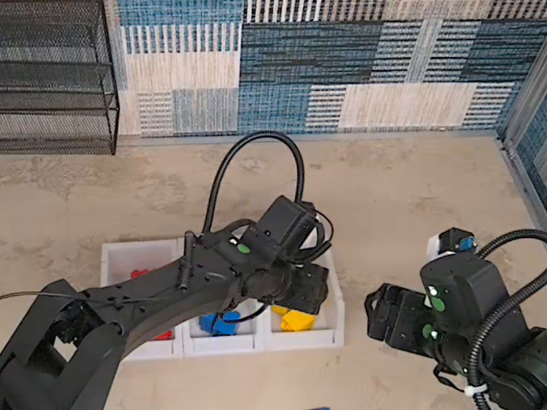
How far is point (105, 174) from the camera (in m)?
1.171
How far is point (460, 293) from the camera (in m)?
0.564
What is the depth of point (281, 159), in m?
1.205
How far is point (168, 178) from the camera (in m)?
1.161
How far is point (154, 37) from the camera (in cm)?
109.3
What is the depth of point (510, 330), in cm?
56.1
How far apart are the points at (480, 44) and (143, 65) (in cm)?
61.7
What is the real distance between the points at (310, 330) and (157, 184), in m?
0.400
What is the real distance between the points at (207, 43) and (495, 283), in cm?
69.5
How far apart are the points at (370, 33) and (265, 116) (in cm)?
25.8
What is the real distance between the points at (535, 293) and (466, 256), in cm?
6.6
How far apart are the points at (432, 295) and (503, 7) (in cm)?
69.8
